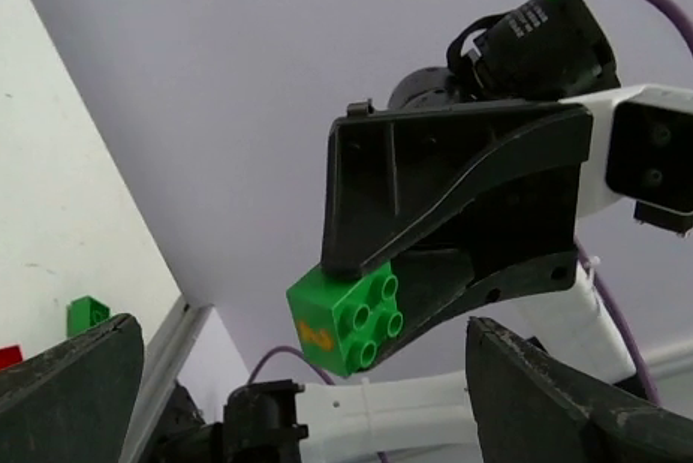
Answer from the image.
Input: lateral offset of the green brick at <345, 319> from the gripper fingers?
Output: Probably 12 mm to the right.
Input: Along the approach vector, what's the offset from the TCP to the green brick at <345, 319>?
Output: Estimated 21 mm.
